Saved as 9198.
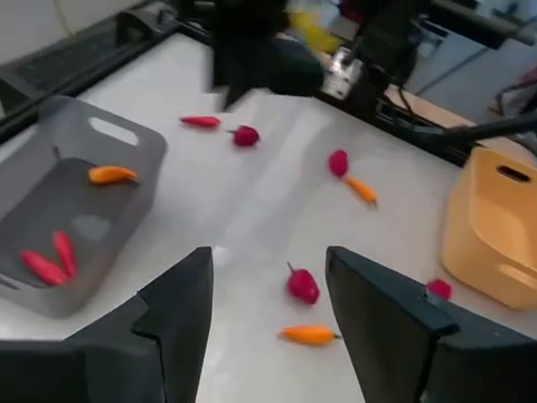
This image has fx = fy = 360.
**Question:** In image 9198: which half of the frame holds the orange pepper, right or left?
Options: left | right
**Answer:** left

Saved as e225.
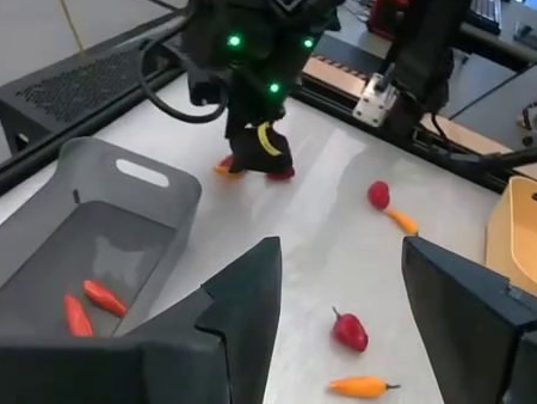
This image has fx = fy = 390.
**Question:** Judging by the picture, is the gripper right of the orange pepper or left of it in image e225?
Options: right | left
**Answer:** left

